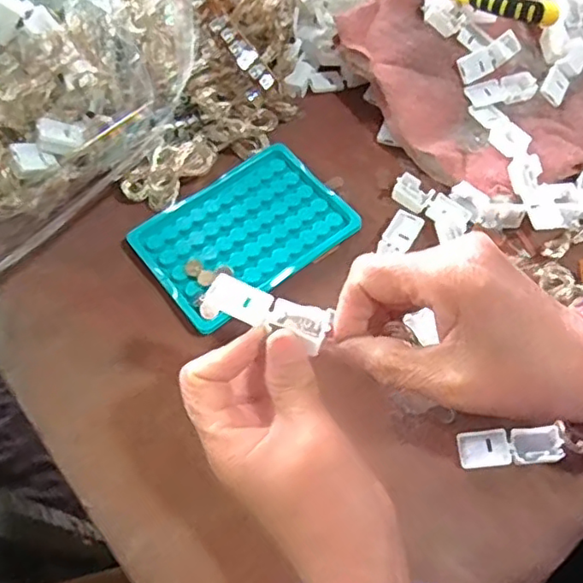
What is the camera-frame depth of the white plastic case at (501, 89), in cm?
45.5
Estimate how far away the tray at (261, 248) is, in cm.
40.9
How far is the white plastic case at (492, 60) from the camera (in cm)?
45.1
